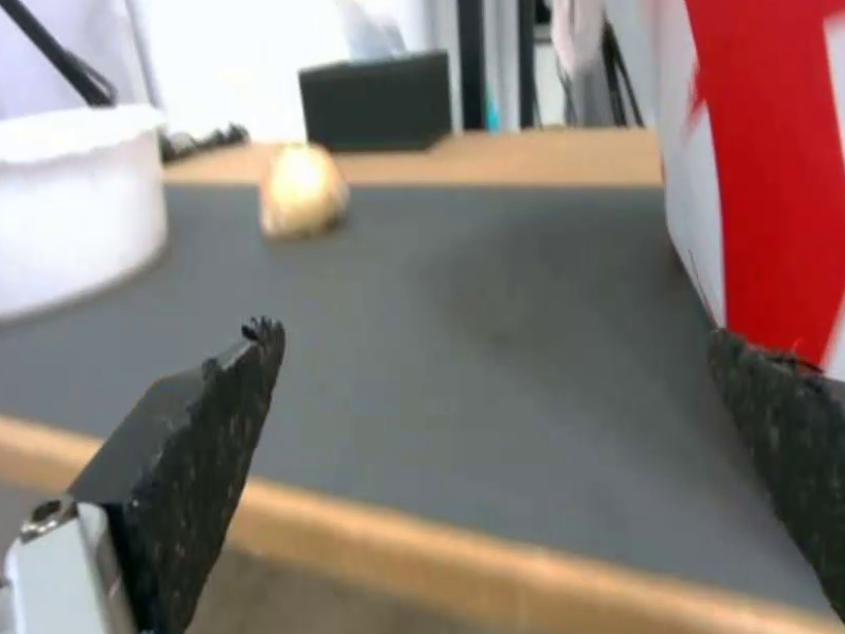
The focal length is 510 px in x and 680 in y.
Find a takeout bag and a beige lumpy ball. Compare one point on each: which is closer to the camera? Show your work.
Takeout bag: pixel (800, 80), depth ≈ 15.3 cm
Beige lumpy ball: pixel (303, 193), depth ≈ 46.2 cm
Depths: 15.3 < 46.2
Closer to the camera: takeout bag
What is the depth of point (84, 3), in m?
0.927
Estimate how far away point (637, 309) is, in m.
0.330
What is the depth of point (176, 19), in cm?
94.0
